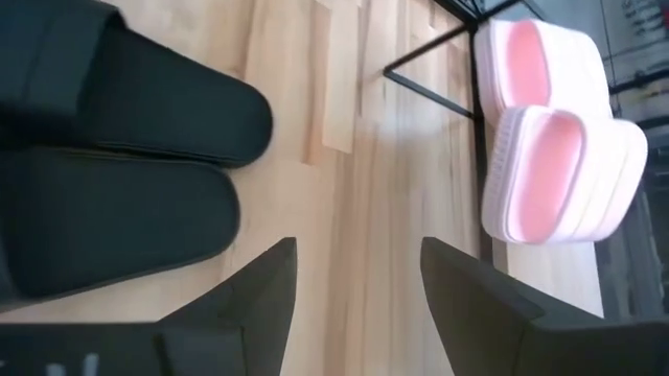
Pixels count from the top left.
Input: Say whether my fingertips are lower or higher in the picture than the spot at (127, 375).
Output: Higher
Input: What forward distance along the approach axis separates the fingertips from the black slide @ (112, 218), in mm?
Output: 103 millimetres
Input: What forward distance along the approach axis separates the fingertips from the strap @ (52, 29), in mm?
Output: 114 millimetres
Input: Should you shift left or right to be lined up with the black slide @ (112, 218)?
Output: Left
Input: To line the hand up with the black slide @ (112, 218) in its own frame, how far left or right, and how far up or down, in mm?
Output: Left 155 millimetres; down 40 millimetres
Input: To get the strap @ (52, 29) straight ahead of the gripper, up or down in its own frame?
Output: Up
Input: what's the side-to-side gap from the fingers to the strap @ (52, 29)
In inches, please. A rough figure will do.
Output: Left 7 inches
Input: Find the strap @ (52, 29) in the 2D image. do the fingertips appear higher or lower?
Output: Lower
